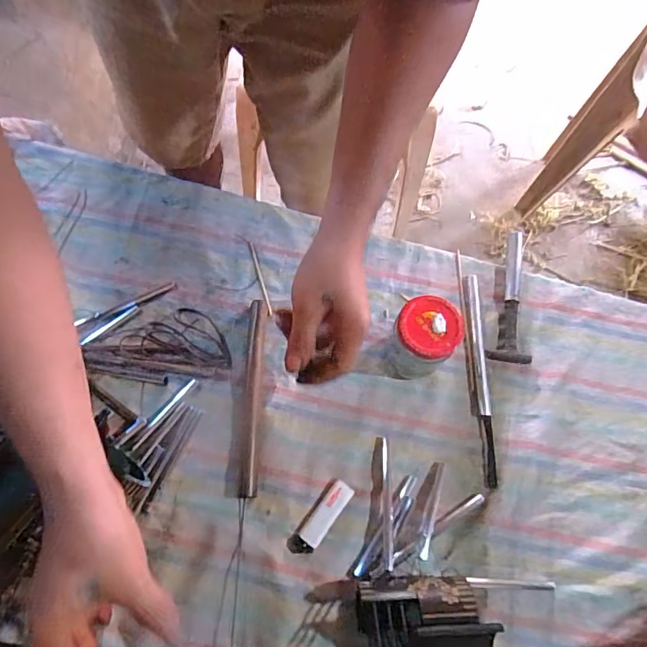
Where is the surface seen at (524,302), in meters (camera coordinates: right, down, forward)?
(0.248, -0.026, 0.601)

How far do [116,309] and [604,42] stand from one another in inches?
57.64

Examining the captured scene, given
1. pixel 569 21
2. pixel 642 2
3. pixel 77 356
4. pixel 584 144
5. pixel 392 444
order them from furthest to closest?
pixel 569 21 > pixel 642 2 > pixel 584 144 > pixel 392 444 > pixel 77 356

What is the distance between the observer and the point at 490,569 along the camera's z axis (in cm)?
48.9

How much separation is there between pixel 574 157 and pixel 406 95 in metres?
0.819

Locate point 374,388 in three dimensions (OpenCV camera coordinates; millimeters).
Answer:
(57, 74, 546)

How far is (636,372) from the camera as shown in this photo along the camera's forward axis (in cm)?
57.0

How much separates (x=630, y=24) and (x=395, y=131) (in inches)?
50.78

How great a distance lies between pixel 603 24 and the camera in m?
1.321

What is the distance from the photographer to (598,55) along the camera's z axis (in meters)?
1.330

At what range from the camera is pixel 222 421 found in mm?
523

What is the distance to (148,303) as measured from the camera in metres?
0.563

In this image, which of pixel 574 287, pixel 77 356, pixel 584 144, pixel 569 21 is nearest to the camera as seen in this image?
pixel 77 356

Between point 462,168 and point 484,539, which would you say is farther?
point 462,168

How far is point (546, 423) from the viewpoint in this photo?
54.1 cm

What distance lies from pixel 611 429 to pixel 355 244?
37.8cm

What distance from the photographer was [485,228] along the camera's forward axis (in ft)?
4.123

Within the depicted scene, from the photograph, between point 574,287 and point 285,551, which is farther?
point 574,287

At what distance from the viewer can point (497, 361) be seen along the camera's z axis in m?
0.567

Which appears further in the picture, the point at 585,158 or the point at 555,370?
the point at 585,158

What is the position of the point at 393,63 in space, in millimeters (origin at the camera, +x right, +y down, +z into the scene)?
(56, -211, 394)

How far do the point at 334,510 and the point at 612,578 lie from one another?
0.955 feet

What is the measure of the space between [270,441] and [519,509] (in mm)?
273
